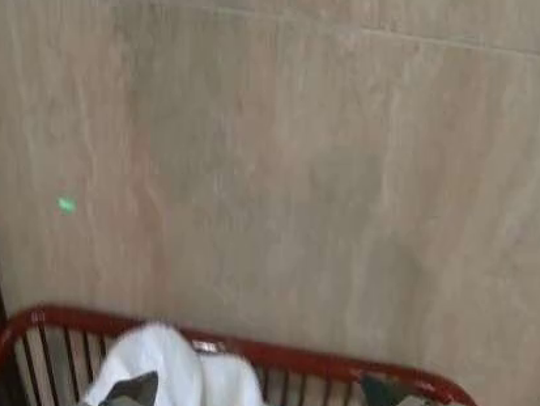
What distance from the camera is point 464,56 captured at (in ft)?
0.88

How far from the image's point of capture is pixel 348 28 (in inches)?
10.59

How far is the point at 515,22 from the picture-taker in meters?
0.26

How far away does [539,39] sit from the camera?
0.26 meters

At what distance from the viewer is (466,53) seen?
0.27m

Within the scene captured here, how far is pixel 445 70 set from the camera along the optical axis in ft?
0.90

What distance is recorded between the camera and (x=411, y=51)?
27.1 cm

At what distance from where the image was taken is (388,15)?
26.4 cm

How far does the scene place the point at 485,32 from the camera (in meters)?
0.26
